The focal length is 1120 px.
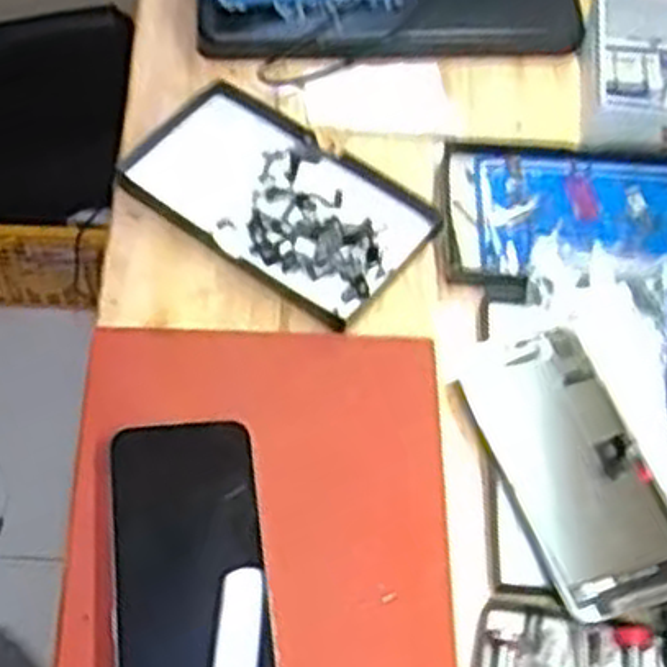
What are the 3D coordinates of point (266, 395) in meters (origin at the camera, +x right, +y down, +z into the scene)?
(-0.037, 0.034, 0.616)

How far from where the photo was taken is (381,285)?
0.663 m

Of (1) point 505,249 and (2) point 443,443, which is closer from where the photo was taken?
(2) point 443,443

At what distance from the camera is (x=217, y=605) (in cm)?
55.3

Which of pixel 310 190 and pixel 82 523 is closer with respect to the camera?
pixel 82 523

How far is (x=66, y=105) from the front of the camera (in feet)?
4.291

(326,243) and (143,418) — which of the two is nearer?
(143,418)

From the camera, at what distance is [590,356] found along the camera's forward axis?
0.652 meters

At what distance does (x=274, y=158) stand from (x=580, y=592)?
31.8 cm

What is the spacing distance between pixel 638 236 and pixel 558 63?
0.148m

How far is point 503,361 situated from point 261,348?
0.135 metres

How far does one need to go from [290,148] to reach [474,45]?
5.83 inches

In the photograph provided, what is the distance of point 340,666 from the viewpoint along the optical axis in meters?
0.552

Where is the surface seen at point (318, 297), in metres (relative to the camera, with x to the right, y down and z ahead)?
(-0.009, -0.021, 0.657)

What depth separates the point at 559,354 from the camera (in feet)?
2.098

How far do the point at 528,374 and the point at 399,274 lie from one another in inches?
3.76

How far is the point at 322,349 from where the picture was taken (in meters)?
0.639

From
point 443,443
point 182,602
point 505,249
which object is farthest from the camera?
point 505,249

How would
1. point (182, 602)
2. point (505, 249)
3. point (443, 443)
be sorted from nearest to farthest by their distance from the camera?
point (182, 602), point (443, 443), point (505, 249)

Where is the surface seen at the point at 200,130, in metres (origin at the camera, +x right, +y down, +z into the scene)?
(-0.085, -0.130, 0.713)

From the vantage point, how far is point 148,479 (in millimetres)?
586

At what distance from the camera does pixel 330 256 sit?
0.671 metres

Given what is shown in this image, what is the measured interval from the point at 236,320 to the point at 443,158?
173 millimetres
